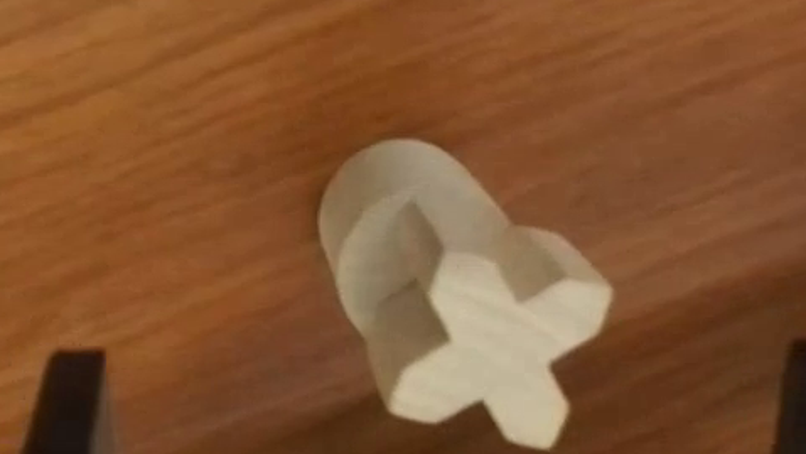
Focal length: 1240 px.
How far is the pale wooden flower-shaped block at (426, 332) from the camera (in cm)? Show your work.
Real size ≈ 3.1 cm
Edge pixels: (382, 395), (508, 220)
Size in the image = √((508 - 382)² + (395 - 220)²) = 216 px
Depth = focal length · real size / size in the image = 1240 · 3.1 / 216 = 17.8 cm
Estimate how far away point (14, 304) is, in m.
0.222
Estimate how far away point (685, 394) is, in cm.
22.9
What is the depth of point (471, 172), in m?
0.215
